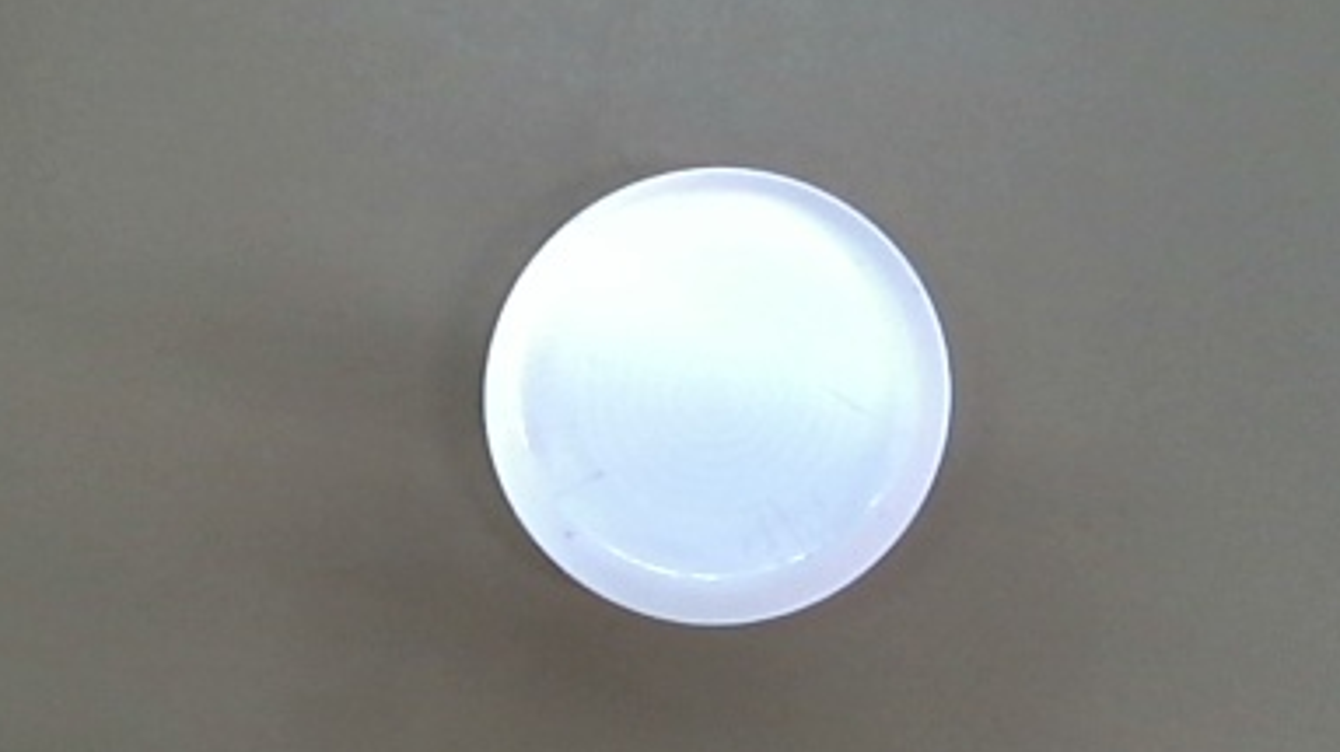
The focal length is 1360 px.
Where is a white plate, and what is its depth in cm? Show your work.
Location: (715, 369)
Opposite edges: (556, 234), (880, 558)
Apparent size = √((880 − 556)² + (558 − 234)²) = 458 px
Real size ≈ 18.6 cm
Depth = focal length × real size ÷ apparent size = 1360 × 18.6 ÷ 458 = 55.2 cm
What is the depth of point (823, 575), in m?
0.555
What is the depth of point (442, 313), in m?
0.554
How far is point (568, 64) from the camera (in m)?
0.535
